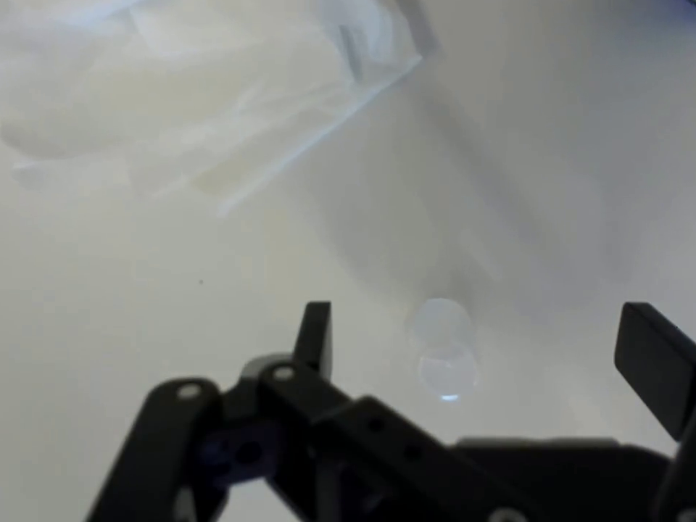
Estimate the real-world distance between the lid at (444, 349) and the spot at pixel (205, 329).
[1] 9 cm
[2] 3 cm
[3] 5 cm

1

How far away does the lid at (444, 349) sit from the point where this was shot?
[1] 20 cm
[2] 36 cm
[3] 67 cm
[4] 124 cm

1

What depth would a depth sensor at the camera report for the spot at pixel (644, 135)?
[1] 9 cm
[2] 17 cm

2

